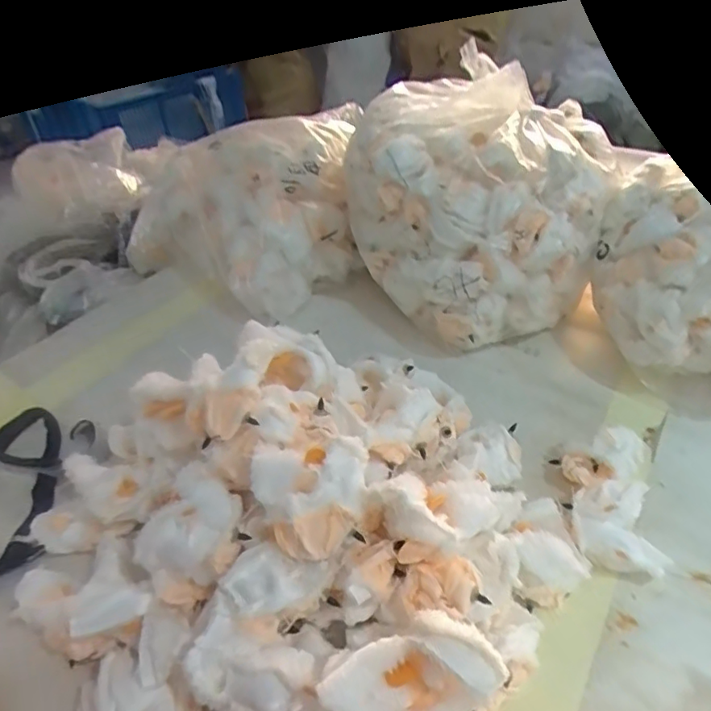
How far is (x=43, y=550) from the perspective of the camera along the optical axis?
358 mm

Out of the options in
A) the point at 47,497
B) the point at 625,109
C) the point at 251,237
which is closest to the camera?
the point at 47,497

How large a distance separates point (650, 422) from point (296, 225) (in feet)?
1.24

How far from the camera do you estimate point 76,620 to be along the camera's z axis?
29.8 cm

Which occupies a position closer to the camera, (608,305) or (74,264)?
(608,305)

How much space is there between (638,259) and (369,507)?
0.33 metres

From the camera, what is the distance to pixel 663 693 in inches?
11.70

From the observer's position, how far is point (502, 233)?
1.511 feet

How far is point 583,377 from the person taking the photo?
0.49 meters

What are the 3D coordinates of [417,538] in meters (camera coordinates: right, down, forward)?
(0.033, 0.097, 0.288)

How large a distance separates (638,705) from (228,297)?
0.48m

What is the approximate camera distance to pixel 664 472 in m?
0.42

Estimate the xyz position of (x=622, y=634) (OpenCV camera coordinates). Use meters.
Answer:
(0.160, 0.167, 0.322)

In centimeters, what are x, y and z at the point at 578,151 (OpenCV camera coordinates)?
(19.8, -18.0, 47.8)

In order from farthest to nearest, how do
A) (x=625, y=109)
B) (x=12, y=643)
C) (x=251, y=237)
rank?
1. (x=625, y=109)
2. (x=251, y=237)
3. (x=12, y=643)

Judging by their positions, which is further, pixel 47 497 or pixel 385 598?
pixel 47 497

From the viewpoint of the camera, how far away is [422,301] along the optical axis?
0.51 m

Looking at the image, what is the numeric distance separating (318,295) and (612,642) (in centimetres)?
40.8

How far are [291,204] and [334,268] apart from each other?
0.09 metres

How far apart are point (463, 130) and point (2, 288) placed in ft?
2.48

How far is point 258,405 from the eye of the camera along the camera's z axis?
32.2 centimetres

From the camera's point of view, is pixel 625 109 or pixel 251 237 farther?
pixel 625 109

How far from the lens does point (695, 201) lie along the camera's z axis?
457 mm
